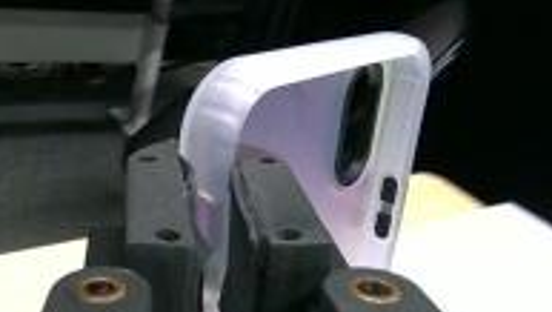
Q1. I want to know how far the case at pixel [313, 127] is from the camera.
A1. Somewhere near 18.1 cm.

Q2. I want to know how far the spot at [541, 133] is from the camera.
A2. Somewhere near 135.0 cm.

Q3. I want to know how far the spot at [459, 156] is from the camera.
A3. Somewhere near 148.2 cm.

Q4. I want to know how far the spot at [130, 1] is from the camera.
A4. Somewhere near 198.6 cm.

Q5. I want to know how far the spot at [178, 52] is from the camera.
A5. Somewhere near 241.7 cm.

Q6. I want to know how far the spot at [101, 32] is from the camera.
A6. Somewhere near 173.8 cm.

